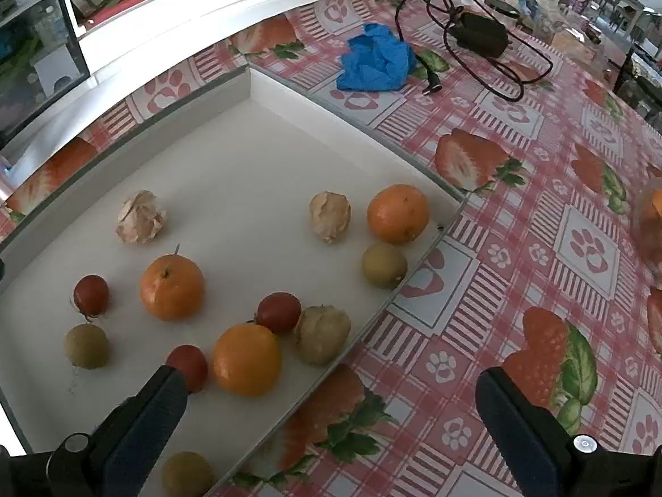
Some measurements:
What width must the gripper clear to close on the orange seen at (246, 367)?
Approximately 3.3 centimeters.
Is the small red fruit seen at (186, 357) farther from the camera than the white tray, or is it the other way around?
The white tray.
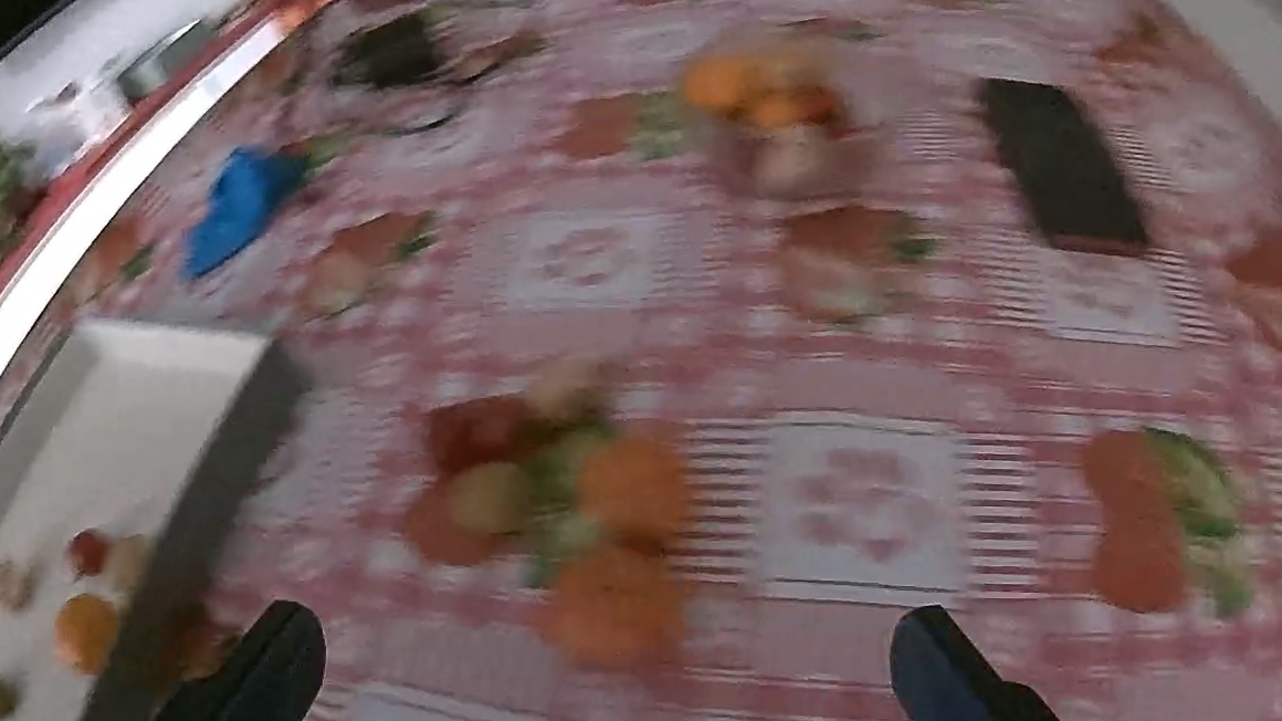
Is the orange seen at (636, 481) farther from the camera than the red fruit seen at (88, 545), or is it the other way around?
The red fruit.
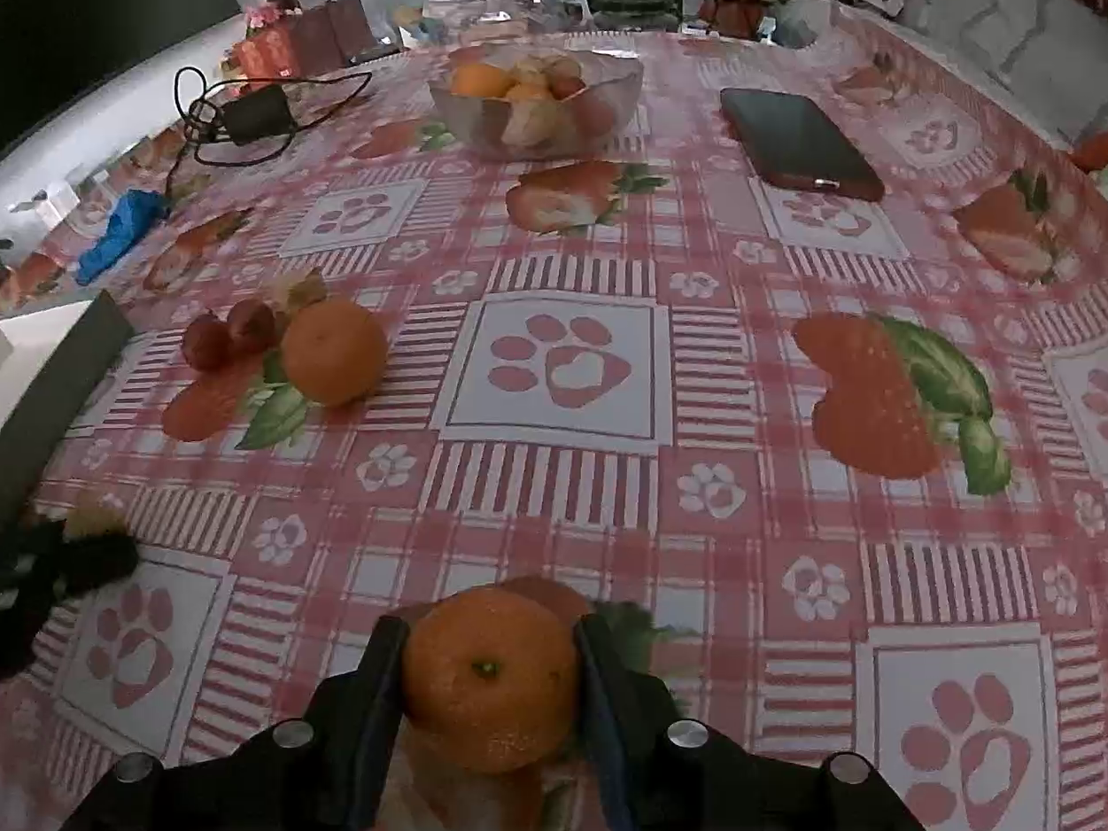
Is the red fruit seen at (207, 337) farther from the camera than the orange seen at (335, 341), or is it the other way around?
The red fruit.
